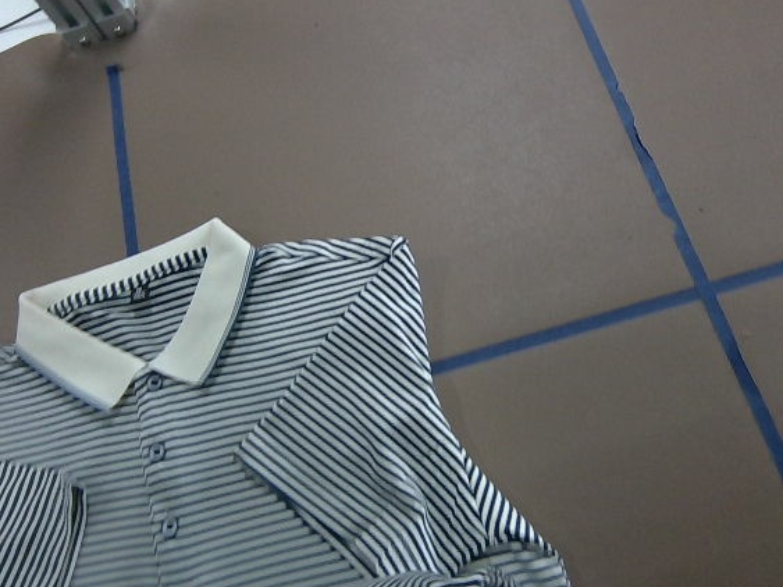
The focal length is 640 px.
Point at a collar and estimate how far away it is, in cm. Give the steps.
Pixel: (89, 367)
Edges: (35, 367), (245, 286)
Apparent span = sqrt((245 - 35)^2 + (367 - 286)^2) = 225 px
True span ≈ 16.6 cm
Depth = focal length * true span / apparent span = 640 * 16.6 / 225 = 47.2 cm
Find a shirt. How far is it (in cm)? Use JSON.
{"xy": [220, 405], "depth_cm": 45.5}
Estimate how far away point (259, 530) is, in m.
0.421
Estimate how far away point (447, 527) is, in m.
0.399
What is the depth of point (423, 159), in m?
0.503
